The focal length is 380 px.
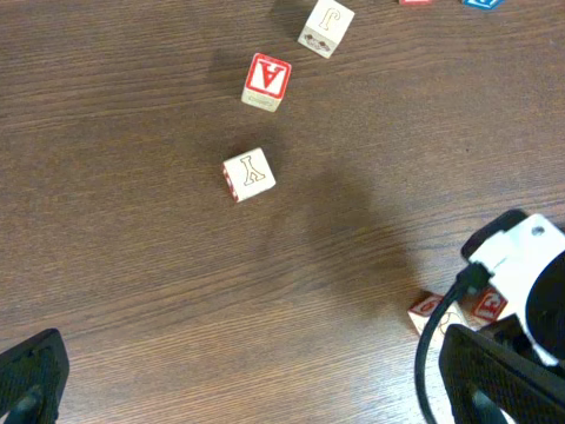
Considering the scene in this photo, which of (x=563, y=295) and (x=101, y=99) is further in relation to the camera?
(x=101, y=99)

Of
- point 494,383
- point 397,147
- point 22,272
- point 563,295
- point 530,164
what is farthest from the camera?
point 530,164

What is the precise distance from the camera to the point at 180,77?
308 millimetres

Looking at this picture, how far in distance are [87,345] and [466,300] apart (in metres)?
0.313

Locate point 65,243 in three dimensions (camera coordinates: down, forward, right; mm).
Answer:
(24, 282, -167)

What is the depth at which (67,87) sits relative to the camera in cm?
28.9

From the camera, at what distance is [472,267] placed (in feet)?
0.774

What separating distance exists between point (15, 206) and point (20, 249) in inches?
1.28

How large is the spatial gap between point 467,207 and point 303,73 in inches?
7.40

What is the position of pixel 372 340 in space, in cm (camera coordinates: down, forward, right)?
(10.8, 32.5, 7.5)

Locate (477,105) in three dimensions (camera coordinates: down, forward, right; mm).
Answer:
(-97, 360, 177)

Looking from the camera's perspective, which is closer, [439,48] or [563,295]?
[563,295]

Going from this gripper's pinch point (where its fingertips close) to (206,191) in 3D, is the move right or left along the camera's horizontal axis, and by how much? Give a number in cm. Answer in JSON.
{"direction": "left", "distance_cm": 5.4}

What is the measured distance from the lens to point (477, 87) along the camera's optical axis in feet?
1.183

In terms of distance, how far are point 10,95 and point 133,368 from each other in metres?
0.232

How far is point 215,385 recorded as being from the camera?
0.976 ft

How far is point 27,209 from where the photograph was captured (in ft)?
0.912

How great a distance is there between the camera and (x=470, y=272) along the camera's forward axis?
0.236 metres

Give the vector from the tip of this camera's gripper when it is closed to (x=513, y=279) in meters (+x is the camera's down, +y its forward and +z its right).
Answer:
(0.004, 0.124, 0.135)

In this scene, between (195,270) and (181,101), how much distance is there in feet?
0.449

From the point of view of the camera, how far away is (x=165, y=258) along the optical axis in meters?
0.296

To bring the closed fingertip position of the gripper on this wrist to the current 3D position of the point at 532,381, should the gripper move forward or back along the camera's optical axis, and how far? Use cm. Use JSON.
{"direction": "back", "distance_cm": 2.3}

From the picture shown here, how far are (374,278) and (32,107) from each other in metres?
0.309

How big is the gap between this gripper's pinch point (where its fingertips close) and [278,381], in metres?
0.236

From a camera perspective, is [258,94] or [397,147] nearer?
[258,94]

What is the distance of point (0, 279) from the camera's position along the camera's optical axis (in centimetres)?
27.1

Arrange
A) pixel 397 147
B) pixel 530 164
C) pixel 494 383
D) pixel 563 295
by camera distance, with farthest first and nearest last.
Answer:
pixel 530 164, pixel 397 147, pixel 563 295, pixel 494 383
